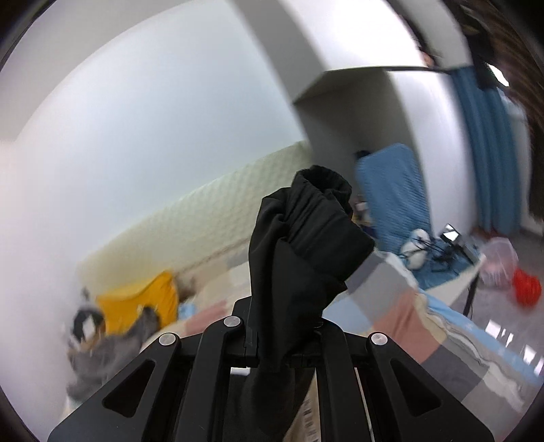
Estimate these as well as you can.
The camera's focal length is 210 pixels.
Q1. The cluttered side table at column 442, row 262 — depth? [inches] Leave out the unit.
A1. 25.6

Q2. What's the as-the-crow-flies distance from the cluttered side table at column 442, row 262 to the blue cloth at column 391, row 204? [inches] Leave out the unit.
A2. 13.7

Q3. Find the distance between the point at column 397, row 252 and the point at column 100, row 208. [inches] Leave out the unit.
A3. 66.2

